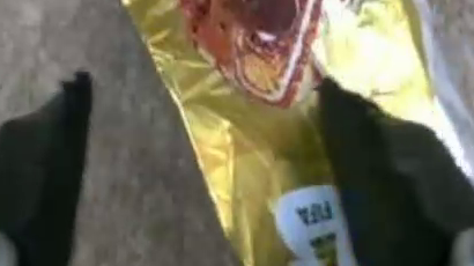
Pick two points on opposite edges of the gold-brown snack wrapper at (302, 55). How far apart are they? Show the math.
Actual size ≈ 6.2 cm
Endpoints: (173, 98), (426, 16)
Apparent size = √((426 - 173)² + (98 - 16)²) = 266 px
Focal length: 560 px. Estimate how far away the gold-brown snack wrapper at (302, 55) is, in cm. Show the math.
Depth = focal length × actual size / apparent size = 560 × 6.2 / 266 = 13.1 cm
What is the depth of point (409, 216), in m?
0.087
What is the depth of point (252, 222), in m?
0.109
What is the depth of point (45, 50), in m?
0.143
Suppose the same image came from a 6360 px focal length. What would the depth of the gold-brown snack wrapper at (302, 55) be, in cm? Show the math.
Depth = focal length × actual size / apparent size = 6360 × 6.2 / 266 = 148.2 cm
